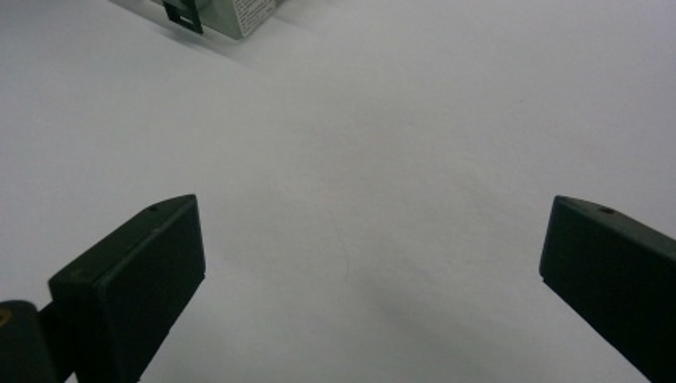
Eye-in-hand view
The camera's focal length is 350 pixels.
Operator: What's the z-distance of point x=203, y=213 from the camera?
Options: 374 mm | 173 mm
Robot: 173 mm
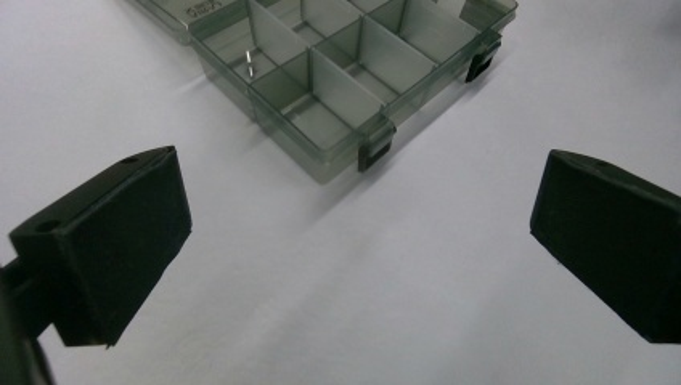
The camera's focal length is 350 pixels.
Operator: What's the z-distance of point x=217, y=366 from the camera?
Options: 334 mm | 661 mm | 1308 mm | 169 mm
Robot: 169 mm
